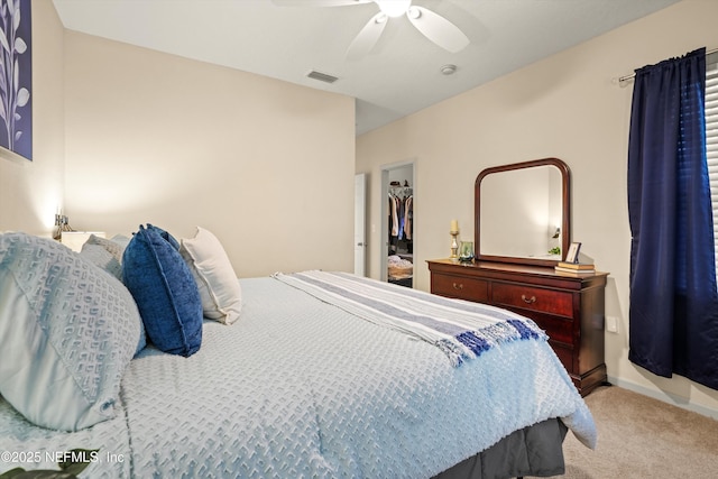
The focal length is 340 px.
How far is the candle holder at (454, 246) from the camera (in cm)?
368.4
